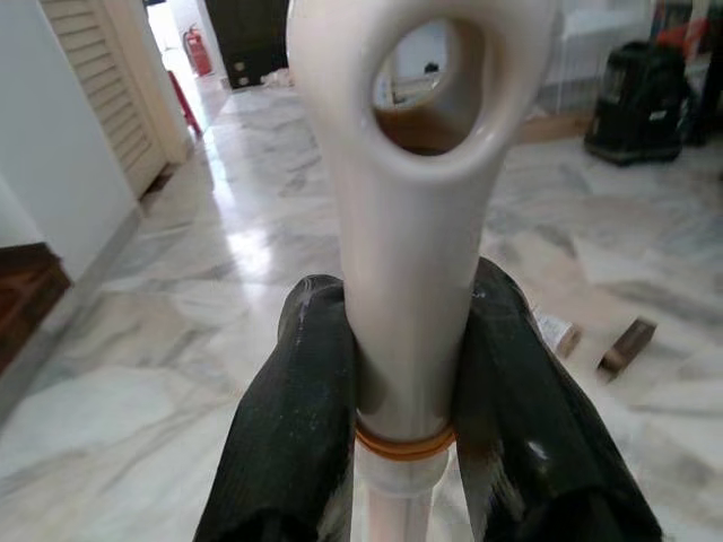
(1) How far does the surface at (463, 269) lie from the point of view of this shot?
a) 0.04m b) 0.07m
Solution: b
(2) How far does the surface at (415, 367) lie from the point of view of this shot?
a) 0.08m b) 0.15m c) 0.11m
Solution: a
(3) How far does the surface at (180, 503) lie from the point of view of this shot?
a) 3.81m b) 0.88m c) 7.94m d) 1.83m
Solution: b
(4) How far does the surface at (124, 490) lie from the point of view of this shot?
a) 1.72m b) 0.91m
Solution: b
